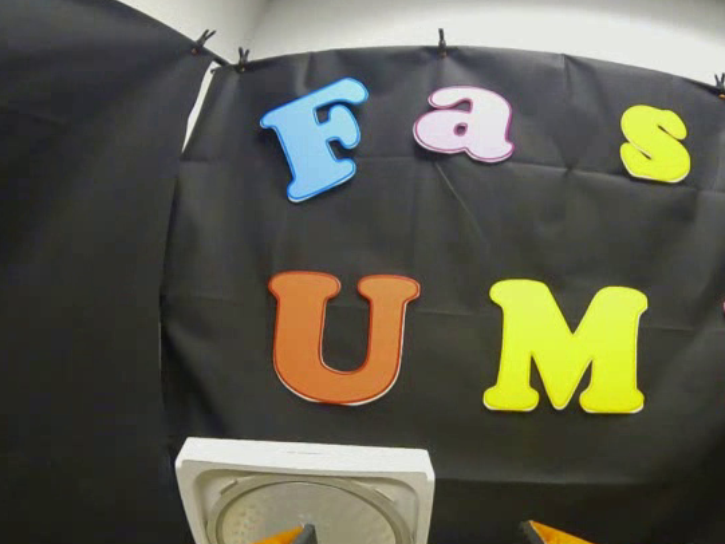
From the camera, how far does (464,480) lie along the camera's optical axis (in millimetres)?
714

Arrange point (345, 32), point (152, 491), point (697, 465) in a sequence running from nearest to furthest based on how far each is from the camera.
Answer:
point (697, 465) → point (152, 491) → point (345, 32)

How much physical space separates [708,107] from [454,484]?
1175mm

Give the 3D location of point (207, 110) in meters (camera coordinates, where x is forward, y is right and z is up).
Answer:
(0.994, -0.414, 0.488)

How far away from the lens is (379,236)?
0.873 metres

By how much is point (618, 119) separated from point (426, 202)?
1.631 feet

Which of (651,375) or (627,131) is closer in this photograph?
(651,375)

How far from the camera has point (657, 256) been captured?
733 mm

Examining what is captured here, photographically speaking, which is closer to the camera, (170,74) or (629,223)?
(629,223)

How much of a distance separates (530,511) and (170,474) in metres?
0.786

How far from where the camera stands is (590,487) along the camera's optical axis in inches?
26.08

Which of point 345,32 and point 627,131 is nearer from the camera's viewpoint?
point 627,131

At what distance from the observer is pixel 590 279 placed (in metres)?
0.769

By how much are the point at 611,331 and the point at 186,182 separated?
1.004 metres

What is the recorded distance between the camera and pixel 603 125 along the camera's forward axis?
798 millimetres

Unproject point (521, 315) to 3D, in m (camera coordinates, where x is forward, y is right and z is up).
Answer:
(0.781, 0.307, -0.090)

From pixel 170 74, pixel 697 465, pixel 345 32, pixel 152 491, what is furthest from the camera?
pixel 345 32

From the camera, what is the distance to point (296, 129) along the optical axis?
3.126 ft

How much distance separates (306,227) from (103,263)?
0.434m

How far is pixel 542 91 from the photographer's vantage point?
85.3 cm

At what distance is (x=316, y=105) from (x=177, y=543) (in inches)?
47.27

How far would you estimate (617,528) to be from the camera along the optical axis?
625 millimetres

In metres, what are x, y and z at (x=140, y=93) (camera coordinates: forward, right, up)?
(0.793, -0.514, 0.479)
